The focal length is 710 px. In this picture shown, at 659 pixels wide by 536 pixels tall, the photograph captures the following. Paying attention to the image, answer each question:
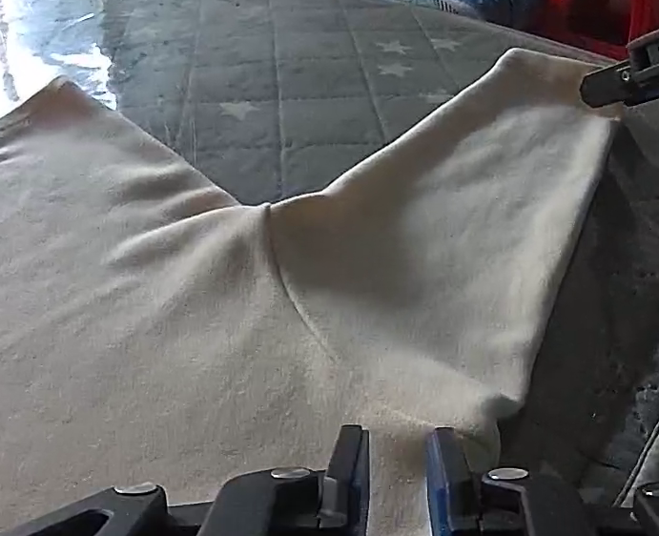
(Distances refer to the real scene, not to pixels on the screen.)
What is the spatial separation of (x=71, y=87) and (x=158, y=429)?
23.3 centimetres

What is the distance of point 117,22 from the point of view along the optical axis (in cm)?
48.9

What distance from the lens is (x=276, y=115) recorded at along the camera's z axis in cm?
35.3

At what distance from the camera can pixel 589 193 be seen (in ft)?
0.875

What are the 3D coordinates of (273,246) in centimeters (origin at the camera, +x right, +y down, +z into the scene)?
(-1.9, -0.7, 23.9)

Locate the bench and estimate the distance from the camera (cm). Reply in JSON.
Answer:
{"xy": [297, 48], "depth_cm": 42.8}

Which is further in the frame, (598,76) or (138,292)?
(598,76)

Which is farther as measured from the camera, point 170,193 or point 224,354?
point 170,193

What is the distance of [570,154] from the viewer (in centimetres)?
29.7

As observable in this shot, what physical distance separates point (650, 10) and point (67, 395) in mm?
1663

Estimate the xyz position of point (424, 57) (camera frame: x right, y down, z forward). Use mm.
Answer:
(57, -129, 416)

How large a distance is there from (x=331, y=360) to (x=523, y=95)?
198 millimetres

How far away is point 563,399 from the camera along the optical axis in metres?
0.199

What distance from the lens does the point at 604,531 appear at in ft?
0.295

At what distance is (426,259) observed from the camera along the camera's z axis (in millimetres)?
243

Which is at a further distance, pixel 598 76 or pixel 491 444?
pixel 598 76

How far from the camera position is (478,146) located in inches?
11.87

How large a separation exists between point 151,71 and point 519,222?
0.254m
